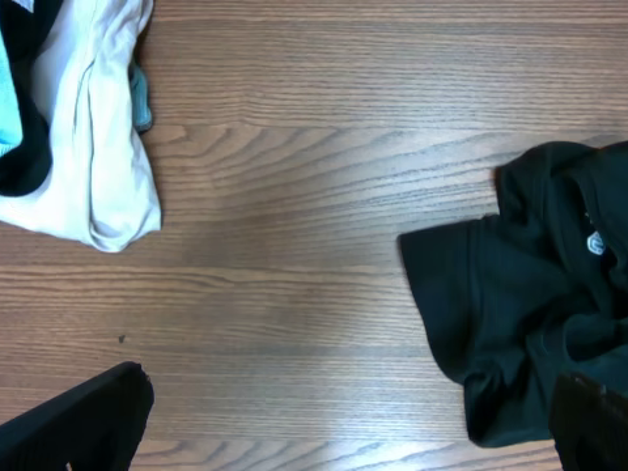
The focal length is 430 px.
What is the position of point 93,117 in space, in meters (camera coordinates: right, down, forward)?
(-0.163, -0.088, 0.329)

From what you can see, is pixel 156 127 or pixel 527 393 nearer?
pixel 527 393

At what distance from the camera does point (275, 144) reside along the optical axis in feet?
1.22

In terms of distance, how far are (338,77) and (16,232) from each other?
1.025 ft

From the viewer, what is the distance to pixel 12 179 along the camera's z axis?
0.31 m

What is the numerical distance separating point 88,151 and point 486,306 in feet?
1.10

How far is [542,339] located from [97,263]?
38.2 centimetres

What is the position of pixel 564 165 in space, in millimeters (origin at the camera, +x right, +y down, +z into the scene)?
(211, -59, 340)

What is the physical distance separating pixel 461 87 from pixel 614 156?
0.452 feet

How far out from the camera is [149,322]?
0.39 meters

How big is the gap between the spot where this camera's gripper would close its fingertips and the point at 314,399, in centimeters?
31.7

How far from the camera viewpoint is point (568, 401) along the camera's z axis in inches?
3.33

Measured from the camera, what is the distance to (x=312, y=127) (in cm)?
36.9

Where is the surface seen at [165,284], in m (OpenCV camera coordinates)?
(-0.131, 0.044, 0.389)

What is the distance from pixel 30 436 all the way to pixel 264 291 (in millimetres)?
319

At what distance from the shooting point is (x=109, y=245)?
36.2 centimetres

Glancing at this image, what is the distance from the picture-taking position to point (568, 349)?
0.32m

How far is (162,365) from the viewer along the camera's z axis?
1.298 feet

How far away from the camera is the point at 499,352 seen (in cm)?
33.3

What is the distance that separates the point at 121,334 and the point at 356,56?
32.1cm

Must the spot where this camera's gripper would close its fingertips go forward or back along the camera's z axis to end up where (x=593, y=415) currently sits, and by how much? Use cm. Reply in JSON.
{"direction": "back", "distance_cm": 2.0}

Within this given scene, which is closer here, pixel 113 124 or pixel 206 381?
pixel 113 124

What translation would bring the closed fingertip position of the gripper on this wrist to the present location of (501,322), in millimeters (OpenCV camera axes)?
(147, 38, 241)

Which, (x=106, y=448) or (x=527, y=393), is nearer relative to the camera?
(x=106, y=448)

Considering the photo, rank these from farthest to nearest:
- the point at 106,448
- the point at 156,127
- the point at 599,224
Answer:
the point at 156,127, the point at 599,224, the point at 106,448

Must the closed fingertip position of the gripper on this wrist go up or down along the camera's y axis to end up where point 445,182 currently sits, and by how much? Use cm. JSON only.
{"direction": "up", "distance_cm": 8.1}

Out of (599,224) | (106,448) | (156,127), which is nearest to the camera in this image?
(106,448)
